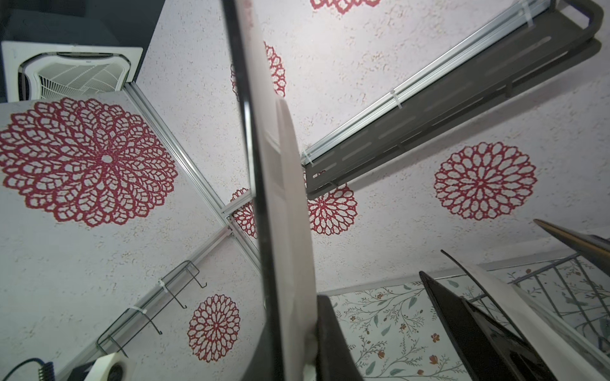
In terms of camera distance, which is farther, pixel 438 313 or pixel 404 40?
pixel 404 40

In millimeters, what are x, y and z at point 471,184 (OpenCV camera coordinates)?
(361, -13, 470)

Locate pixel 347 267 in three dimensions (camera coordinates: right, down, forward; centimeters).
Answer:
(13.7, 23.5, 71.2)

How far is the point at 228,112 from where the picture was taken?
2.063 ft

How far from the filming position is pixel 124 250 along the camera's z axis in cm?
57.9

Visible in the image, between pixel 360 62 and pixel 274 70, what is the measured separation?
0.676 feet

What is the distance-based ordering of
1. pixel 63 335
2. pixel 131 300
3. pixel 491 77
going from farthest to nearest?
1. pixel 131 300
2. pixel 63 335
3. pixel 491 77

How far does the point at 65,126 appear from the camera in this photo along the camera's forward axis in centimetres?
57.4

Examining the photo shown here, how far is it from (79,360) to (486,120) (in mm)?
932

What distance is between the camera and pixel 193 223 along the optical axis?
74.0 centimetres

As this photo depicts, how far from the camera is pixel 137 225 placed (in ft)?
2.03

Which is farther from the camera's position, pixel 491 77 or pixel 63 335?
pixel 63 335

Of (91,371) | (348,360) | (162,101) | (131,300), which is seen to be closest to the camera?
(348,360)

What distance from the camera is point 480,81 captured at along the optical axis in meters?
0.33

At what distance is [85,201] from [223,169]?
1.179 ft

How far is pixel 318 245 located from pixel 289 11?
23.64 inches

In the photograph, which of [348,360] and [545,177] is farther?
[545,177]

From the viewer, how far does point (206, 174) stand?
78.6cm

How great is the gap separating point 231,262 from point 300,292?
0.81 metres

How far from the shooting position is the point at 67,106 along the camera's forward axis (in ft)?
1.94

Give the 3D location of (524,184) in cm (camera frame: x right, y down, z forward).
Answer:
(43.7, -1.1, 43.4)

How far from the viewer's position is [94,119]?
0.63 metres

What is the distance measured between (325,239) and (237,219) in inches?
13.96
